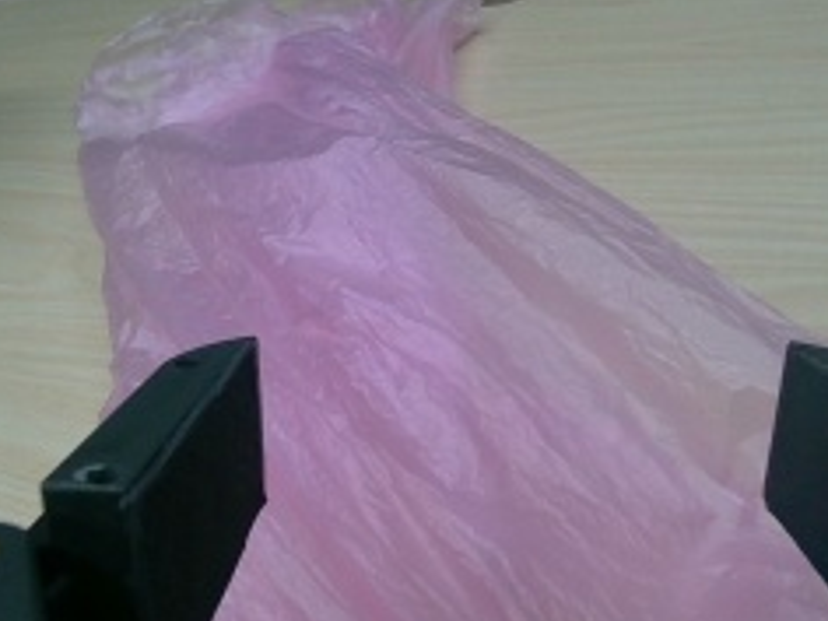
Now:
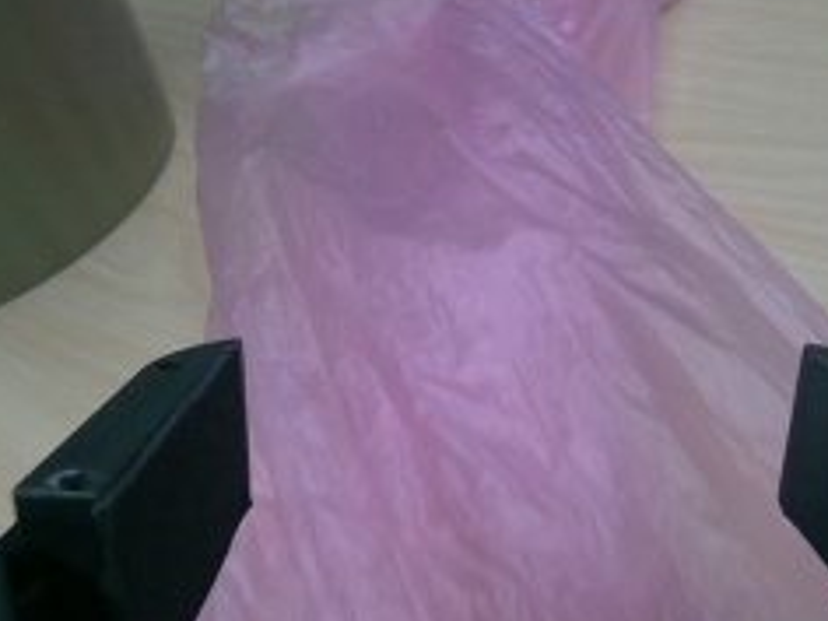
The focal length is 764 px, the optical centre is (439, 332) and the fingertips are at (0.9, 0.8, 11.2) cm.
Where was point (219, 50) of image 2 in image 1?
[91, 112]
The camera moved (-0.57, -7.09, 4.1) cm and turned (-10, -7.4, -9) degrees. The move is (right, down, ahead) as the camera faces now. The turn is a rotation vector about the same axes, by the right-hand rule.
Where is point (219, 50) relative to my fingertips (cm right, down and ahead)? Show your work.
Same point in image 1: (91, 112)
Lens distortion: small
Without the rotation = (91, 112) rotated by (10, 7.4, 9) degrees = (233, -74)
Parallax in y = -74 - 50 = -124 px
Pixels from centre = -74 - 332 = -406 px
Depth = (focal length * move down - pixels from centre * move ahead) / parallax = (764 * (-7.09) - (-406) * 4.1) / (-124) = (-5416.76 - (-1664.6)) / (-124) = -3752.16 / (-124) = 30.3 cm
Right of the camera = (x - centre x) * depth / focal length = (219 - 439) * 30.3 / 764 = -8.7 cm
Down from the camera = (y - centre y) * depth / focal length = (50 - 332) * 30.3 / 764 = -11.2 cm
From the fingertips = (right, down, depth) - fingertips = (-8.7, -11.2, 30.3) - (0.9, 0.8, 11.2) = (-9.6, -12.0, 19.1) cm
Would closing now pinch that exact spot? no
